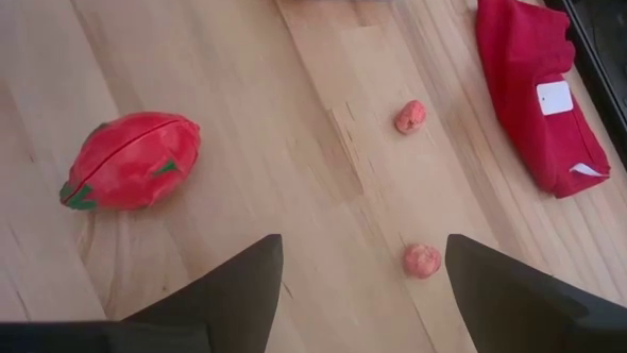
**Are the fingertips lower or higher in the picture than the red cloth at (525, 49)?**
lower

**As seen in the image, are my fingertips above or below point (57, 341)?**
above

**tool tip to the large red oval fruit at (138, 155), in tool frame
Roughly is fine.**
left by 11 cm, up by 1 cm and forward by 7 cm

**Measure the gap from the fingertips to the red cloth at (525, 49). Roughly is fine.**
roughly 34 cm

